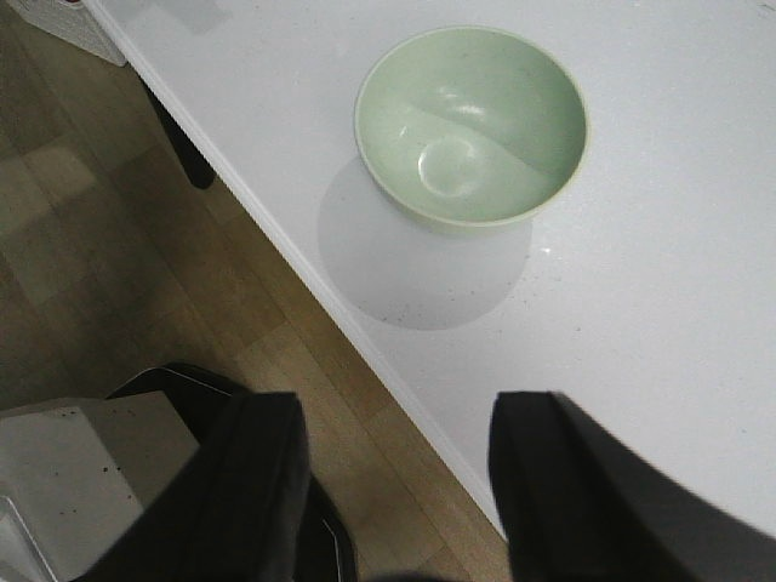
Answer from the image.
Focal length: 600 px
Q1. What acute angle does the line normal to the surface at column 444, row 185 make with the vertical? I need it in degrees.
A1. 5°

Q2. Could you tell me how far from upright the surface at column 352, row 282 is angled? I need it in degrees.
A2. 90°

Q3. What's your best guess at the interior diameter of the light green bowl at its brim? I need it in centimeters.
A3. 12.2 cm

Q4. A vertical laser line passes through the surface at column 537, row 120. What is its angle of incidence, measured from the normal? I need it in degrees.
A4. 57°

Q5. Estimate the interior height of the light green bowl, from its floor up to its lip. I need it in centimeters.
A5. 5.4 cm

